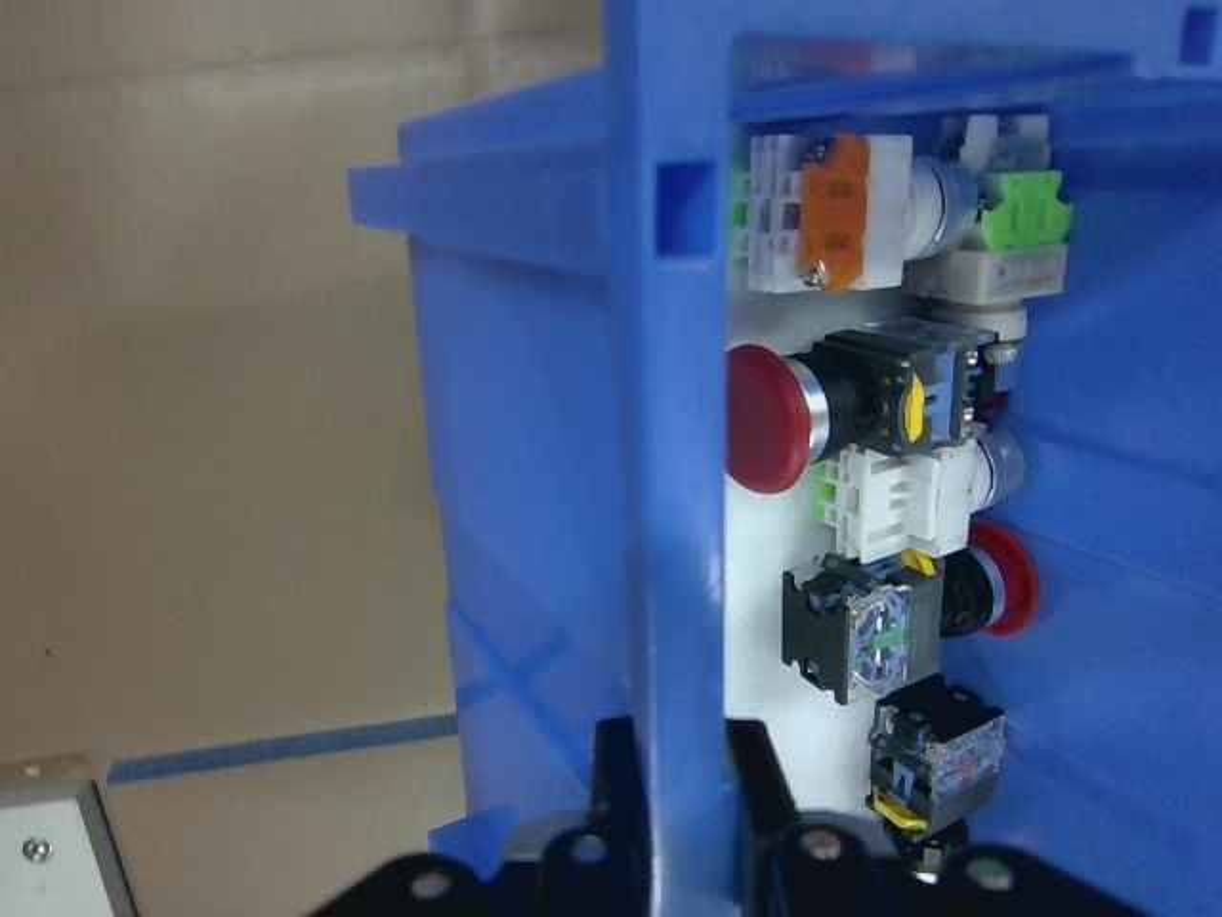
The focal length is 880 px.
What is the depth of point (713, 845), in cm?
13.1
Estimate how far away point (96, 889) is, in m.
0.35
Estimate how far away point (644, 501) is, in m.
0.11
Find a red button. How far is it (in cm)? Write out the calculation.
Position in the image: (770, 415)
Edge pixels: (769, 350), (769, 491)
Size in the image = 491 − 350 = 141 px
Real size ≈ 3.9 cm
Depth = focal length × real size / size in the image = 880 × 3.9 / 141 = 24.3 cm
